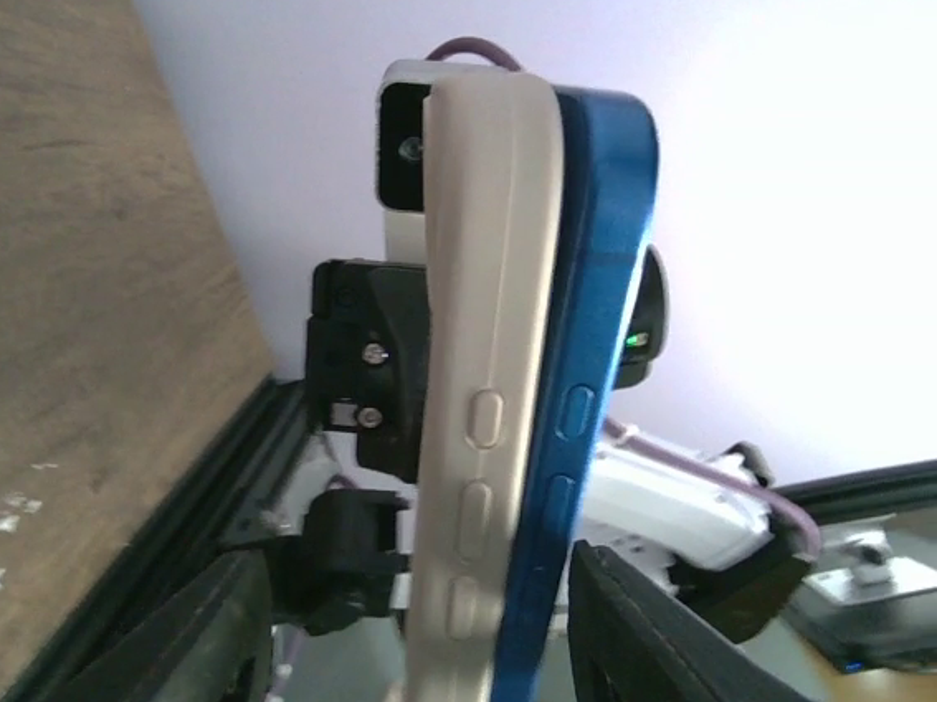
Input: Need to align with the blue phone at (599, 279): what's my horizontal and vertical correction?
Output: right: 0.8 inches, up: 1.9 inches
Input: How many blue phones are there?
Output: There is one blue phone.
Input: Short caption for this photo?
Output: Beige and blue phones near a gripper
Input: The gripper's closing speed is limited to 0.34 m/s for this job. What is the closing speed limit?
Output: The closing speed limit is 0.34 m/s.
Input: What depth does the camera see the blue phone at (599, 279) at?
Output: 2.7 inches
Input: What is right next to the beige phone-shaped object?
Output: A blue phone-shaped object
